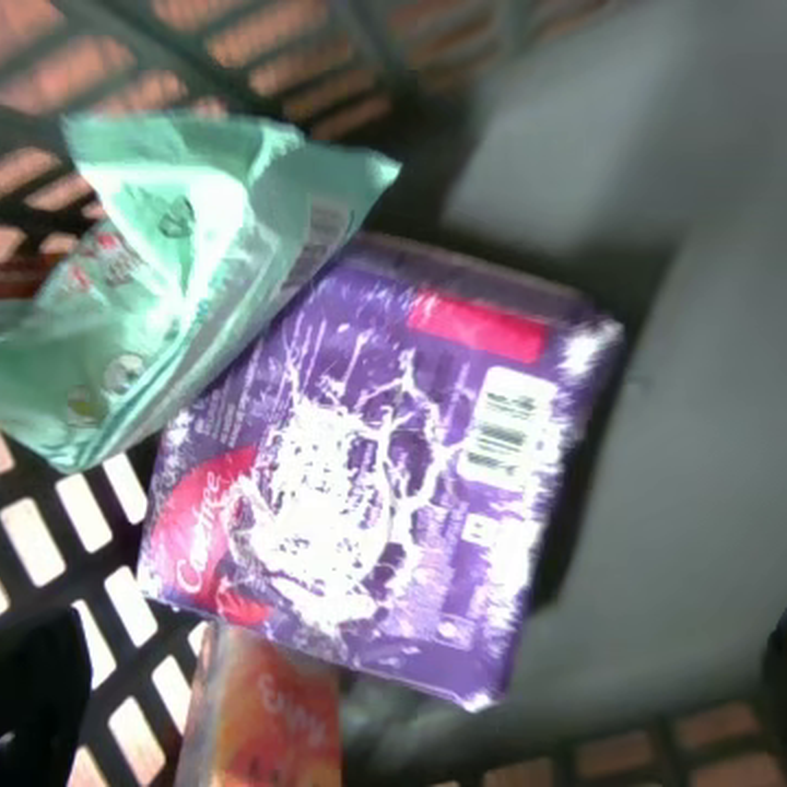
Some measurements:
what sideways move puts the gripper in line with the teal packet at (235,200)?
Answer: 4.1 centimeters left.
What distance along the pointing axis separates the jaws from the teal packet at (235,200)?
Answer: 9.0 centimeters.
